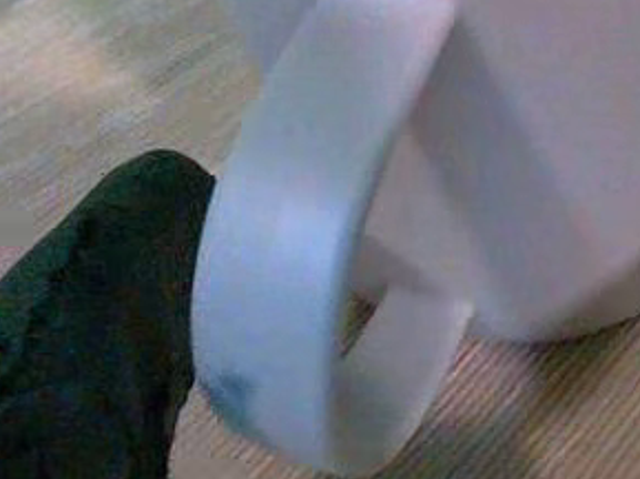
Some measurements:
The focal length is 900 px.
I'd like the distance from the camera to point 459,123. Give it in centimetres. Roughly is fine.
Roughly 9 centimetres
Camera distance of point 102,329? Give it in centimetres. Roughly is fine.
Roughly 8 centimetres
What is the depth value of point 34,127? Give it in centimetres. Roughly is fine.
Roughly 16 centimetres
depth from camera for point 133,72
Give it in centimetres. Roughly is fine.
Roughly 17 centimetres
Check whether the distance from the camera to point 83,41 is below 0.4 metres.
Yes
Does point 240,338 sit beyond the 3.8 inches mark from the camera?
No
